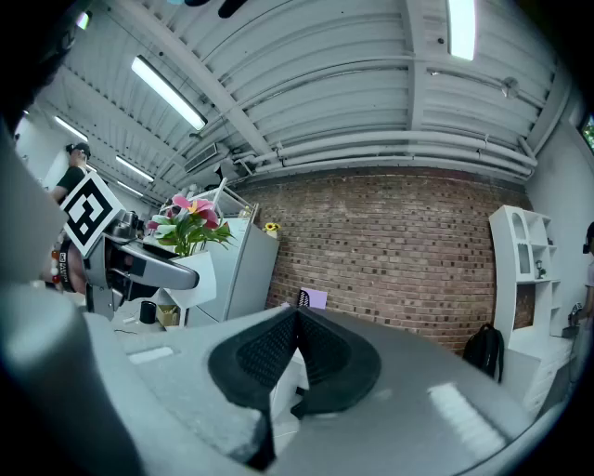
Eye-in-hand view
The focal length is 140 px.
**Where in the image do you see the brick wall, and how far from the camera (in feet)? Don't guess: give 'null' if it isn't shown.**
(400, 250), 3.7 ft

